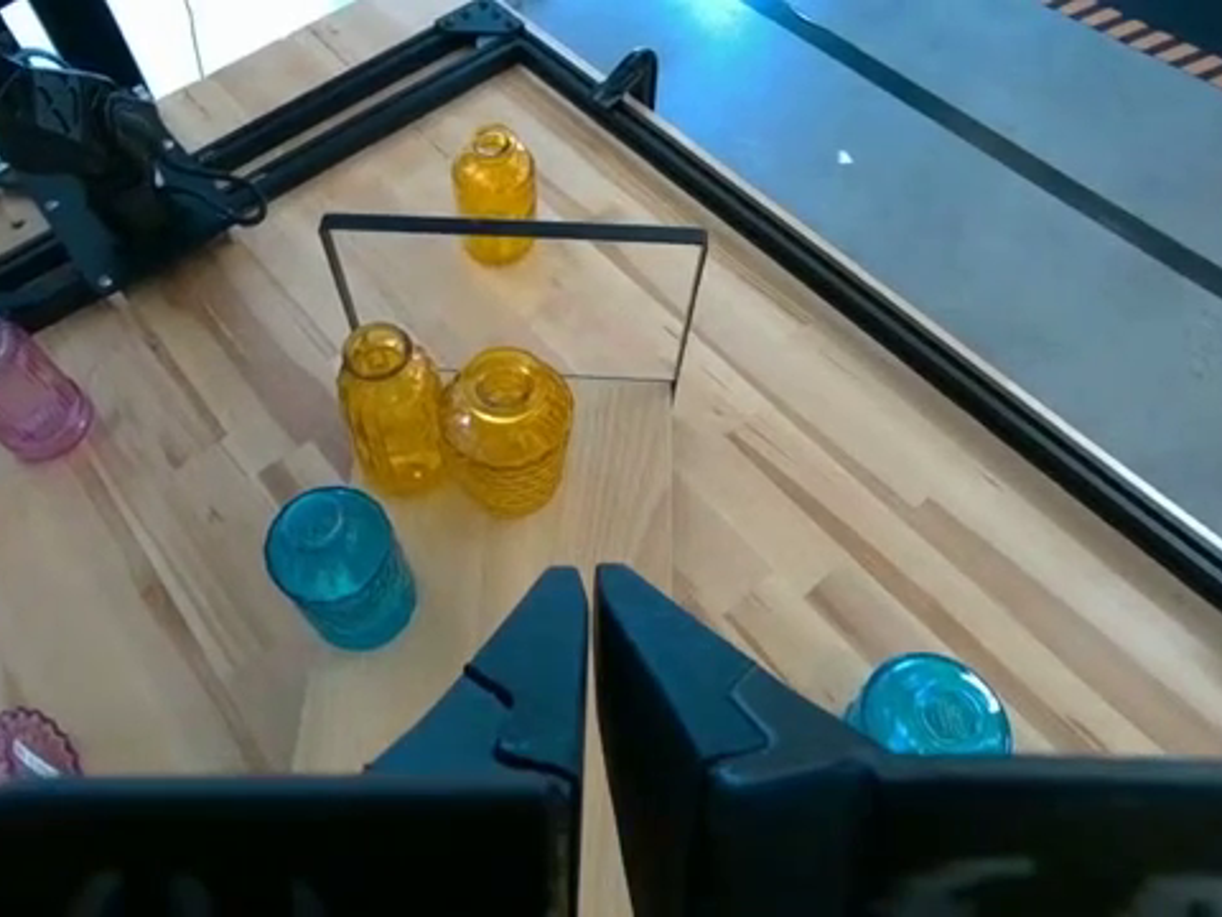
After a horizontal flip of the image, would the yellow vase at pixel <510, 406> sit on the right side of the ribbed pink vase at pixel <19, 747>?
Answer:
no
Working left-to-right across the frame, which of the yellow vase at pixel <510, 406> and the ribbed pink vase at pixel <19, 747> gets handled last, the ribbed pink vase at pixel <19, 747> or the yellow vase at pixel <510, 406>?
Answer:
the yellow vase
